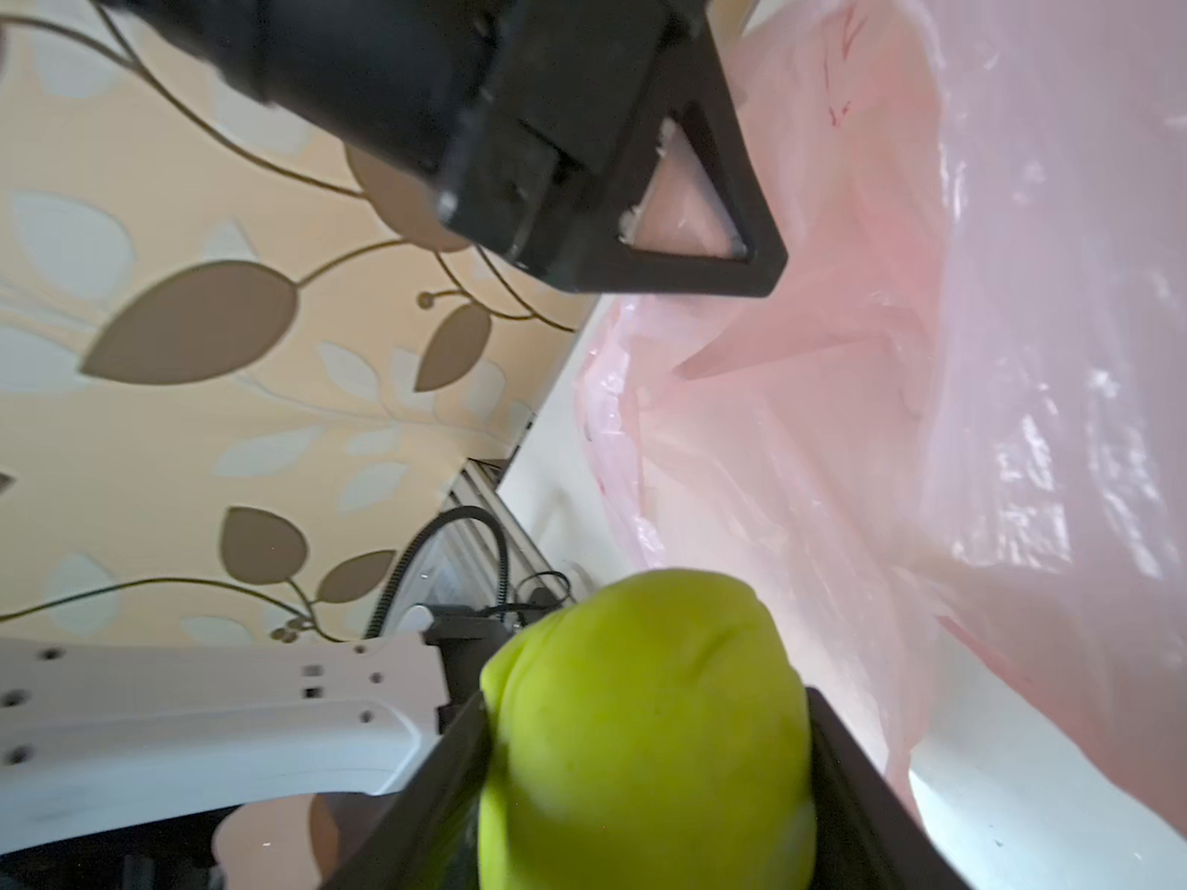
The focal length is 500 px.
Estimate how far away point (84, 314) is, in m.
0.38
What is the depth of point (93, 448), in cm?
41.1
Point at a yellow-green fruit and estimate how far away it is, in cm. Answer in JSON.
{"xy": [648, 780], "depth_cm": 7.0}
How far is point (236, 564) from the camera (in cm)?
50.8
